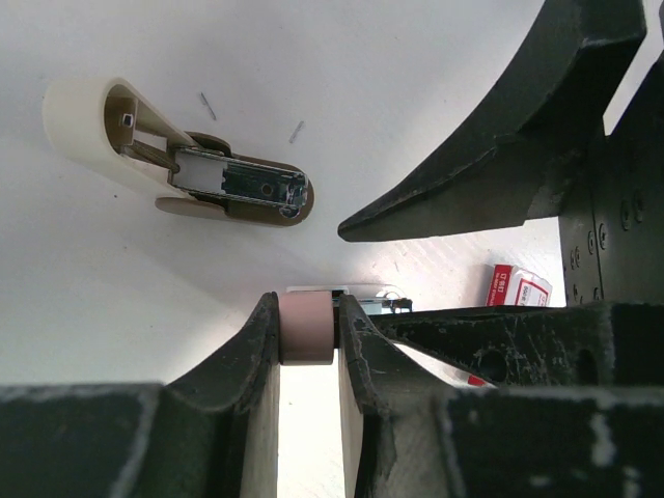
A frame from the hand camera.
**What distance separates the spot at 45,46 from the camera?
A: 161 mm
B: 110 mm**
A

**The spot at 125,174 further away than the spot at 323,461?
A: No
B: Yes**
A

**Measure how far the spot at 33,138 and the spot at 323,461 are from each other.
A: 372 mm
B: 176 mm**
B

